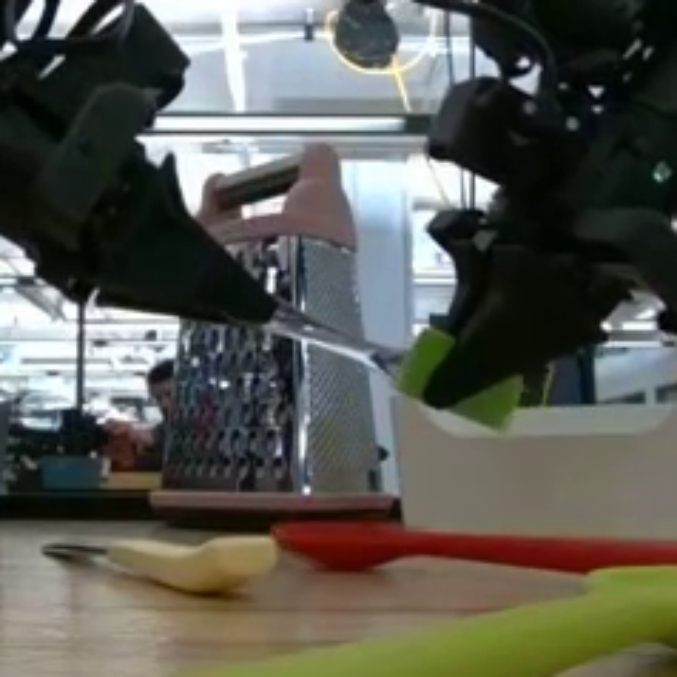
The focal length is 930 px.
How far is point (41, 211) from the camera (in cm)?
30.3
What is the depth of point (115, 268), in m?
0.36
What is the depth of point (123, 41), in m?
0.38
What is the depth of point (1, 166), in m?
0.37
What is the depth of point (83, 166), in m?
0.31
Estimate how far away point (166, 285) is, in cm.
37.6
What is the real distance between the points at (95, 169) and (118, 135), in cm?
1.4
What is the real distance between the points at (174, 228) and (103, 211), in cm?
3.6
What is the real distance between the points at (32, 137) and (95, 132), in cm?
7.4
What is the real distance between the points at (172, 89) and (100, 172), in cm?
12.9
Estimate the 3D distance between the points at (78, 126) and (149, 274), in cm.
7.9
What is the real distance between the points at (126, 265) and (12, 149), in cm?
6.4
